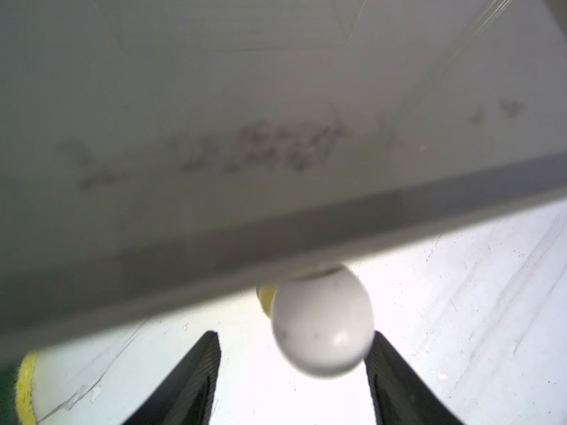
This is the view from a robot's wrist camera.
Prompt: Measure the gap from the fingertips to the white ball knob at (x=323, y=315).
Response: 47 millimetres

